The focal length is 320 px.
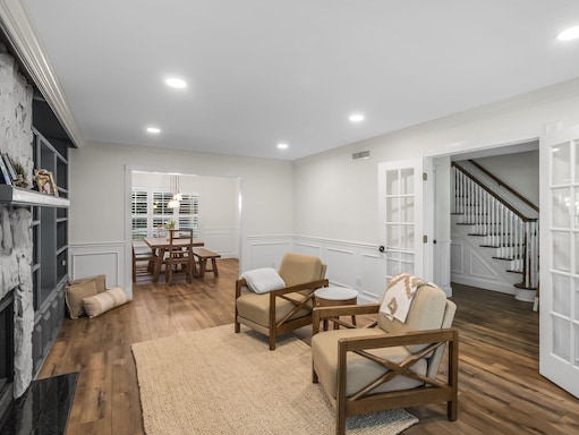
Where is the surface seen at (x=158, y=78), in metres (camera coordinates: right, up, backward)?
(-1.04, 1.11, -2.63)

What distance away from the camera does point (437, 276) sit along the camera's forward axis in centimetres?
525

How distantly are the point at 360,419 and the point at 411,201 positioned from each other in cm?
255

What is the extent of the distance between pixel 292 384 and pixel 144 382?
3.92ft

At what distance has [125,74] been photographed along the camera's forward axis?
2566mm

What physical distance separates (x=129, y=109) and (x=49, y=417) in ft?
8.88

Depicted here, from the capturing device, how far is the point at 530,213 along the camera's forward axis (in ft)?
17.8

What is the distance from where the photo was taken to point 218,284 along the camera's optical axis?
247 inches

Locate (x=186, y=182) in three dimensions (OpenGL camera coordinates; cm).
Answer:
(-289, 100, -937)

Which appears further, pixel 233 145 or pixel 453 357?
pixel 233 145

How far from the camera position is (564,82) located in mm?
2465

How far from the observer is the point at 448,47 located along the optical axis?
1988 millimetres

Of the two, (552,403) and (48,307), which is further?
(48,307)

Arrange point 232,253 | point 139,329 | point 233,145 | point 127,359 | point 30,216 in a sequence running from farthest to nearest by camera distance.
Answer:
point 232,253 → point 233,145 → point 139,329 → point 127,359 → point 30,216

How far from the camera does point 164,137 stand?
4733 millimetres

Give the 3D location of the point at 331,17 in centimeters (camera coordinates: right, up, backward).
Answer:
(23, 110, -173)

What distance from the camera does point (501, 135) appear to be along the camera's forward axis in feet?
9.72

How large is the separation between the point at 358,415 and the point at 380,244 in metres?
2.53

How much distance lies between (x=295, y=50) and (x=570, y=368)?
3.08 m

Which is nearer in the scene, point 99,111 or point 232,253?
point 99,111

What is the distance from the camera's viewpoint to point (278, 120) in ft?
12.3

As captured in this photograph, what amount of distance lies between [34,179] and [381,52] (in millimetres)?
2790

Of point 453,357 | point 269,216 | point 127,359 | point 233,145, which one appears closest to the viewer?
point 453,357
